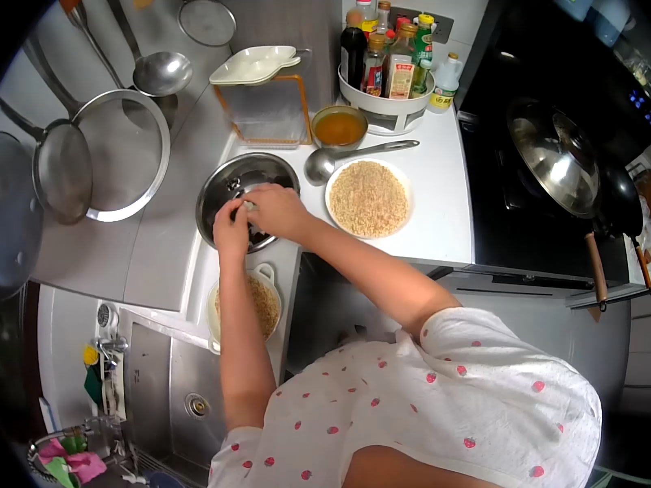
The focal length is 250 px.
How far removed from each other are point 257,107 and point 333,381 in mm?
624

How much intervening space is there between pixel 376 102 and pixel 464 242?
0.413 metres

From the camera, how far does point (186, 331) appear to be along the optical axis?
1.710ft

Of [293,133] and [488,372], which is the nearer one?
[488,372]

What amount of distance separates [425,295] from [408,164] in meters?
0.436

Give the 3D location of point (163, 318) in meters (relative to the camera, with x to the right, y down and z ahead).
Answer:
(-0.423, 0.185, 0.529)

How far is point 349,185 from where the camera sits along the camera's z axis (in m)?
0.539

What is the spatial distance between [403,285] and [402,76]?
0.453 metres

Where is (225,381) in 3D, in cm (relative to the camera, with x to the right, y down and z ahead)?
(-14.3, 18.8, 29.2)

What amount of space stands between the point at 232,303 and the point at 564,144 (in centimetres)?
76.7

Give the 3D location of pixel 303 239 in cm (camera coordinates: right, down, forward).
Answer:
(-2.9, -0.5, 33.0)

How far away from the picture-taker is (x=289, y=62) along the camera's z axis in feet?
1.308

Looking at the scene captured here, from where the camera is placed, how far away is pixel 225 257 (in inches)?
14.16

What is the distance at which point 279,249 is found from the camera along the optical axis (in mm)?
557

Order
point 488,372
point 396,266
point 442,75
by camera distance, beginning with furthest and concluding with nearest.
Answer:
point 442,75, point 396,266, point 488,372

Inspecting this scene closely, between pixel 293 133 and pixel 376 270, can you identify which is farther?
pixel 293 133

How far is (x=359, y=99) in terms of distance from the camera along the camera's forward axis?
0.567 m

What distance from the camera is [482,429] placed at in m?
0.111

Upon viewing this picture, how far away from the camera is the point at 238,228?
1.237 ft

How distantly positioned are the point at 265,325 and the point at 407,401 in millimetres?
355

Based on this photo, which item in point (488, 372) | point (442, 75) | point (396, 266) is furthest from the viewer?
point (442, 75)

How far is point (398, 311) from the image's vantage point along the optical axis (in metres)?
0.289
